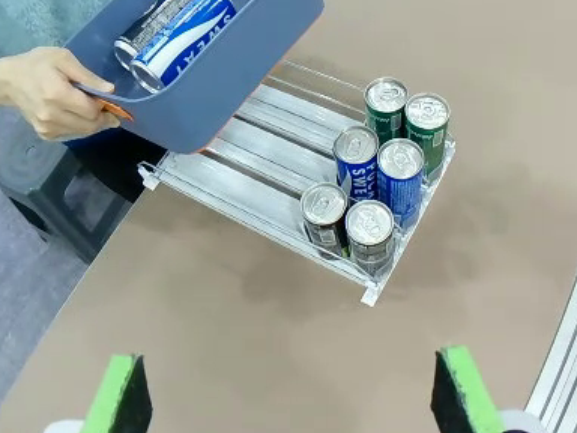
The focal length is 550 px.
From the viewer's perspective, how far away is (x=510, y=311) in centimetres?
62.3

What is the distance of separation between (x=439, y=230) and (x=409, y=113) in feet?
0.559

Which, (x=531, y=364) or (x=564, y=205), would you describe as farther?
(x=564, y=205)

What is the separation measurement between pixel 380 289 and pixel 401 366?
3.85 inches

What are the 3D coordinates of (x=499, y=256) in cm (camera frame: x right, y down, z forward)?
(27.0, 5.3, 65.6)

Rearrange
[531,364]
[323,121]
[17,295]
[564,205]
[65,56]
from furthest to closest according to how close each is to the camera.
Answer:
[17,295], [323,121], [564,205], [531,364], [65,56]

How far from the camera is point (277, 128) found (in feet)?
2.575

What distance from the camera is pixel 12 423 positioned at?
653 millimetres

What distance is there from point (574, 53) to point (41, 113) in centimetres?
78.4

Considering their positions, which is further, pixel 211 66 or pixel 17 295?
pixel 17 295

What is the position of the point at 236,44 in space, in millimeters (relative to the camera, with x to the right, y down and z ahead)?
(-52, -172, 522)

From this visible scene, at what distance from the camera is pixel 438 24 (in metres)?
0.831

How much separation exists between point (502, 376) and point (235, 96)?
44.7 cm

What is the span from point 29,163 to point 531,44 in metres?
1.351

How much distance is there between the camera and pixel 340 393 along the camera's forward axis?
61.6 cm

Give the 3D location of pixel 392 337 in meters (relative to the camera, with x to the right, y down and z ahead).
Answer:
(0.126, 0.147, 0.636)

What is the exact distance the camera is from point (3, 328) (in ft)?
5.547

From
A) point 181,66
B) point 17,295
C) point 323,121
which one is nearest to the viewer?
point 181,66

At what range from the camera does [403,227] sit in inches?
26.15

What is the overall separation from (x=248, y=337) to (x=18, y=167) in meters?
1.140

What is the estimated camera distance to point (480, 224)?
67.8 centimetres

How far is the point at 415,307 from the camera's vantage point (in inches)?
25.47

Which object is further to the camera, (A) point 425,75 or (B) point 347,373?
(A) point 425,75
